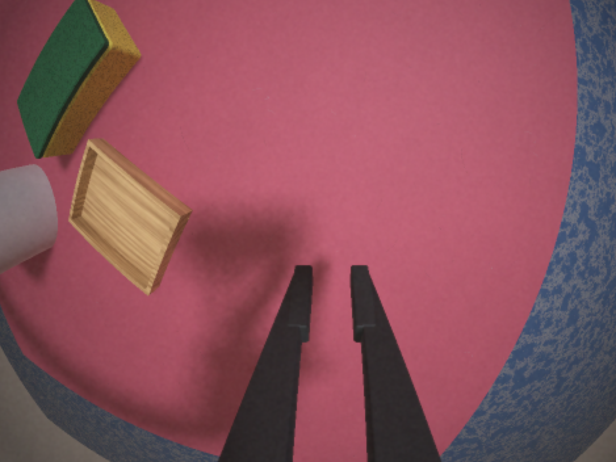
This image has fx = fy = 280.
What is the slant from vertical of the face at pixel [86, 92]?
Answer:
1 degree
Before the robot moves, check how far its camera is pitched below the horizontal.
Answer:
71 degrees
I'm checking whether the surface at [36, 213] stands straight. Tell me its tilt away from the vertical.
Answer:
0 degrees
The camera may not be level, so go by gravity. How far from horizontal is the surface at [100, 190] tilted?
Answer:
0 degrees
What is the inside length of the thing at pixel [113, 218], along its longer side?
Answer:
0.083 m
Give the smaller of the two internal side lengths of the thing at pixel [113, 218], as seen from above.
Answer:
0.061 m
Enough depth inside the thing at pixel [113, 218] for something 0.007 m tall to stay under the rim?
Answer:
yes
